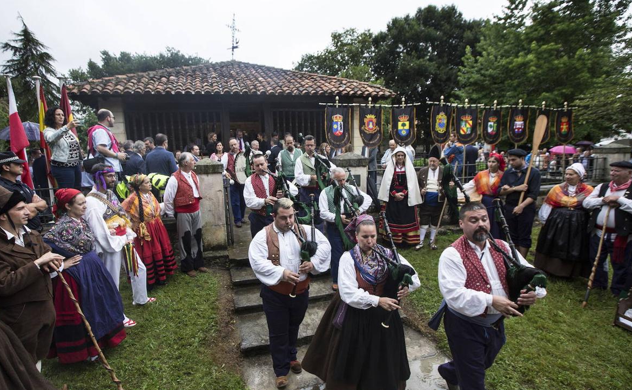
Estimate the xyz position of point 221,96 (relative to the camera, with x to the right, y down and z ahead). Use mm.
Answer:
(-3055, -3172, 10149)

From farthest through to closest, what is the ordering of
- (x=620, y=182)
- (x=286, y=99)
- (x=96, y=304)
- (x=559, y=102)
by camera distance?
1. (x=559, y=102)
2. (x=286, y=99)
3. (x=620, y=182)
4. (x=96, y=304)

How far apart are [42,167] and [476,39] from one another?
23991mm

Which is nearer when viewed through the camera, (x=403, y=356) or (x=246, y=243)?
(x=403, y=356)

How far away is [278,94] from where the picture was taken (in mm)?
10390

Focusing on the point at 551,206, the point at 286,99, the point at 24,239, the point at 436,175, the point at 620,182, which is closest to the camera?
the point at 24,239

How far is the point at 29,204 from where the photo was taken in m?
3.39

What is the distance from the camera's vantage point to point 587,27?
13.9 metres

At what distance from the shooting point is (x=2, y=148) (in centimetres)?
2048

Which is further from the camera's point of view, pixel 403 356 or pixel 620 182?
pixel 620 182

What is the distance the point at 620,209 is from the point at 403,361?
446cm

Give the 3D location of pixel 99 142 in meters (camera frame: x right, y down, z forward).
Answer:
(-3.64, -0.87, 5.25)

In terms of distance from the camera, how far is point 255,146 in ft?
26.8

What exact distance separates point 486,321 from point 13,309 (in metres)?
4.10

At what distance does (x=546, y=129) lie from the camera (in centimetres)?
1013

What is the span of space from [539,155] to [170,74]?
1299 cm

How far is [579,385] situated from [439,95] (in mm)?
20881

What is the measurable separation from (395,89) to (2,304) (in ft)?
73.3

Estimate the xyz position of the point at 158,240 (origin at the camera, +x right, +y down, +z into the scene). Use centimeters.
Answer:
(-252, 72, 504)

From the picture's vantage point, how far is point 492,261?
2.92 m

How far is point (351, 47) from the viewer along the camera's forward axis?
76.6ft

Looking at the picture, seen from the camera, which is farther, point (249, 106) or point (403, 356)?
point (249, 106)

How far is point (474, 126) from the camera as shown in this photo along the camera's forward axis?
9.20 meters
